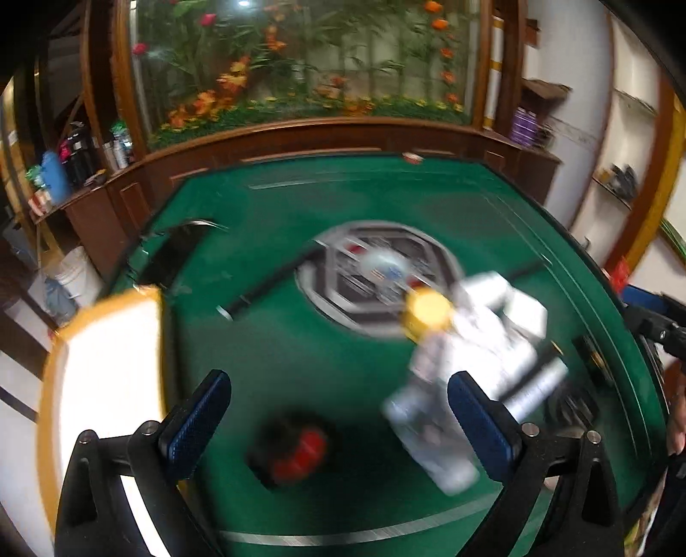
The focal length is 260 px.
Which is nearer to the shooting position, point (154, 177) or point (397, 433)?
point (397, 433)

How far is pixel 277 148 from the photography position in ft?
3.512

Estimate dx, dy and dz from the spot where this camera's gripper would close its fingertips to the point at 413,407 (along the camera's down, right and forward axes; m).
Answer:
(0.040, 0.050, 0.031)

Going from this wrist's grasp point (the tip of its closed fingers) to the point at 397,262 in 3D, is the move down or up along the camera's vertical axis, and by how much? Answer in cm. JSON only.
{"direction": "up", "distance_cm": 7.5}

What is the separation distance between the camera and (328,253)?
1.062ft

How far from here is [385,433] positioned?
18.1 cm

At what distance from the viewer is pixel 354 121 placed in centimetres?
101.5

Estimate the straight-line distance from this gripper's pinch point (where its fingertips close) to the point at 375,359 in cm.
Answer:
10.3

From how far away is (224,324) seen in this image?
0.252 m

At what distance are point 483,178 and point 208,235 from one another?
0.605 metres

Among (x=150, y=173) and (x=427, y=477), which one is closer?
(x=427, y=477)

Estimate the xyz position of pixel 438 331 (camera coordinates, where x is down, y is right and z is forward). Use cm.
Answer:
(3.1, 8.5, 21.3)

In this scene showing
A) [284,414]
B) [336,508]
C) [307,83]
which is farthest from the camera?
[307,83]

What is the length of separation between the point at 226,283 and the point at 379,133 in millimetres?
1138

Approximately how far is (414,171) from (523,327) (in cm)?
42.6

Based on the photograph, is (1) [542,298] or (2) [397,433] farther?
(1) [542,298]

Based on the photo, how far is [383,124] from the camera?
1.040 metres

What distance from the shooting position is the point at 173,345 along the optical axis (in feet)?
0.740

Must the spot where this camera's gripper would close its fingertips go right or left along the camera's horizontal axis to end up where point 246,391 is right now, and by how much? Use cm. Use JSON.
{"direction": "left", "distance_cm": 7.9}

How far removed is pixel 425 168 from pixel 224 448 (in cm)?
62.7

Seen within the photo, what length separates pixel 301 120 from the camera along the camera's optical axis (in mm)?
1015

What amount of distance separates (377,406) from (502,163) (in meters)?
1.508

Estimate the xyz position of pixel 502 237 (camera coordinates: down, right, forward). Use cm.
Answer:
(-9.4, 26.2, 35.6)

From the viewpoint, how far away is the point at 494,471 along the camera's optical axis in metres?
0.060

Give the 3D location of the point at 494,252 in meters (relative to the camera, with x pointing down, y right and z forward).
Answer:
(-0.063, 0.225, 0.328)

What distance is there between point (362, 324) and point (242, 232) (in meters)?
0.232

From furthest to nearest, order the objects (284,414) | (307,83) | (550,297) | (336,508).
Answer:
(307,83), (550,297), (284,414), (336,508)
